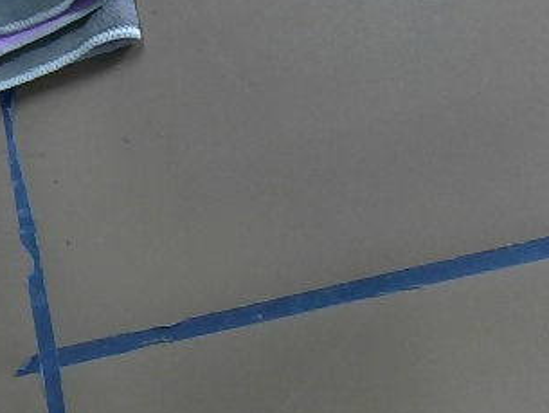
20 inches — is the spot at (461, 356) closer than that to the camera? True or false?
true
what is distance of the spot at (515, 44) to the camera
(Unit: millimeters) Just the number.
403
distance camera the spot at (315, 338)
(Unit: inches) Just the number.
15.9
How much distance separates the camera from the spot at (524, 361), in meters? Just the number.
0.383
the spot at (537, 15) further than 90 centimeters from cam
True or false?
false
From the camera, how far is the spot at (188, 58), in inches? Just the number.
17.2
